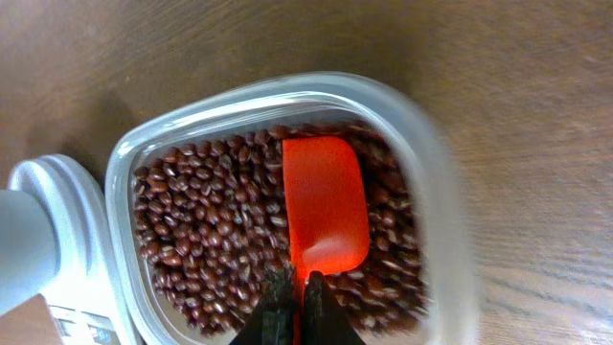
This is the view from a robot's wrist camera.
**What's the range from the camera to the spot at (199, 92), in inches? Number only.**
8.6

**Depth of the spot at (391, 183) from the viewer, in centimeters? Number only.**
11.6

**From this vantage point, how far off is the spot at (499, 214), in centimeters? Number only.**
13.5

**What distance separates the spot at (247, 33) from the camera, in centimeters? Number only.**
19.1

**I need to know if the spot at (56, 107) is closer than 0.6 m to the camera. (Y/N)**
Y

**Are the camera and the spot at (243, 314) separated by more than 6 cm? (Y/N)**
Y

